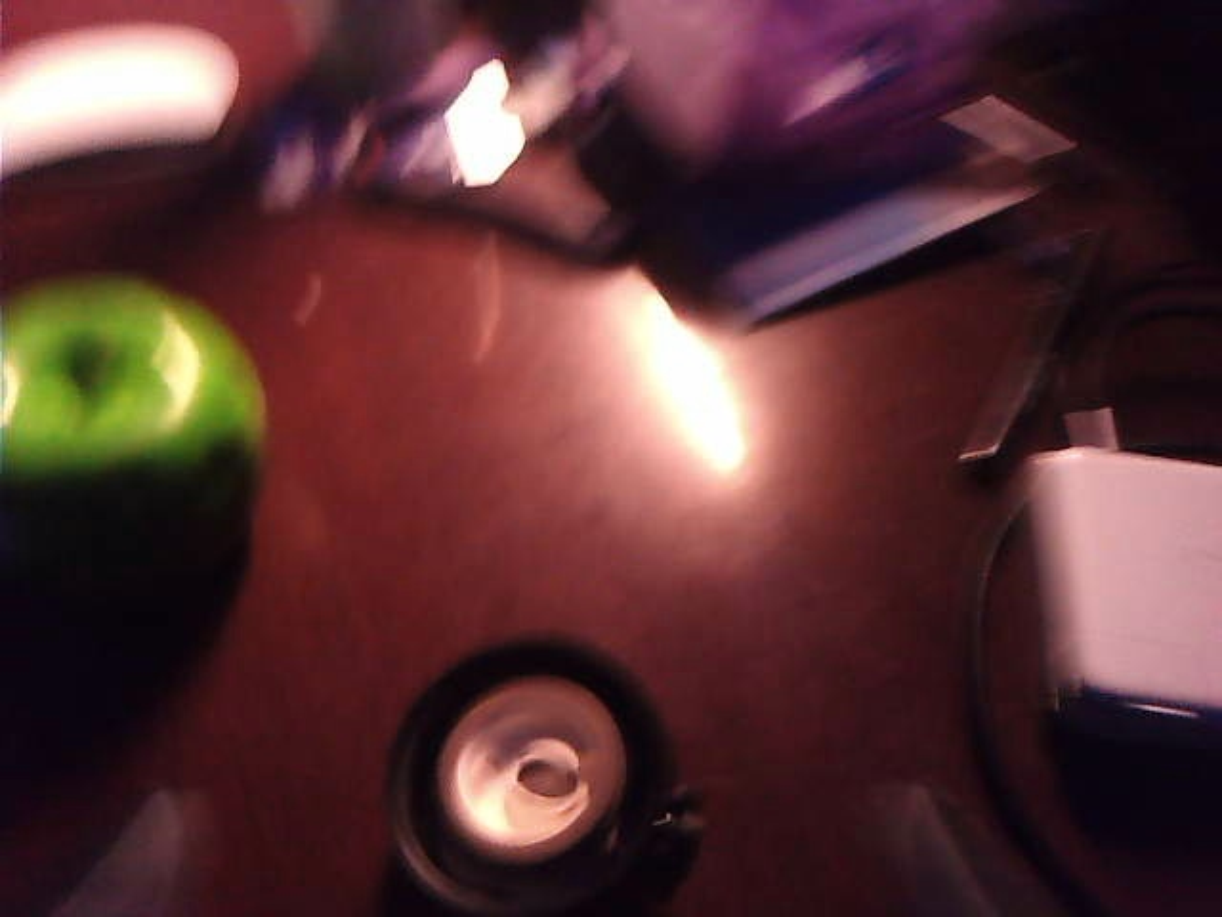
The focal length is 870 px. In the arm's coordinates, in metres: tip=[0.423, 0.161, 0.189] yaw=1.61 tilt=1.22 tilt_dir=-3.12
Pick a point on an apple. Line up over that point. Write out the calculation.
Apple: pixel (117, 411)
Spot straight below the gripper: below the image
Offset right in the image: about -0.110 m
Offset up in the image: about 0.104 m
Image right, in the arm's axes = (cos(yaw), sin(yaw)) = (cos(1.61), sin(1.61)) = (-0.039, 0.999)
Image up, in the arm's axes = (-sin(yaw), cos(yaw)) = (-0.999, -0.039)
Move = offset right * image right + offset up * image up = -0.110 * (-0.039, 0.999) + 0.104 * (-0.999, -0.039) = (-0.100, -0.114) m
Target = tip + move = (0.423, 0.161) + (-0.100, -0.114) = (0.323, 0.047) m
Distance to move = sqrt((-0.100)^2 + (-0.114)^2) = 0.152 m
Already lined up (within 0.02 m)? 0.152 >= 0.02, so no
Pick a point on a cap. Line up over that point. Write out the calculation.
Cap: pixel (535, 774)
Spot straight below the gripper: below the image
Offset right in the image: about -0.005 m
Offset up in the image: about 0.032 m
Image right, in the arm's axes = (cos(yaw), sin(yaw)) = (cos(1.61), sin(1.61)) = (-0.039, 0.999)
Image up, in the arm's axes = (-sin(yaw), cos(yaw)) = (-0.999, -0.039)
Move = offset right * image right + offset up * image up = -0.005 * (-0.039, 0.999) + 0.032 * (-0.999, -0.039) = (-0.032, -0.006) m
Target = tip + move = (0.423, 0.161) + (-0.032, -0.006) = (0.391, 0.155) m
Distance to move = sqrt((-0.032)^2 + (-0.006)^2) = 0.033 m
Already lined up (within 0.02 m)? 0.033 >= 0.02, so no
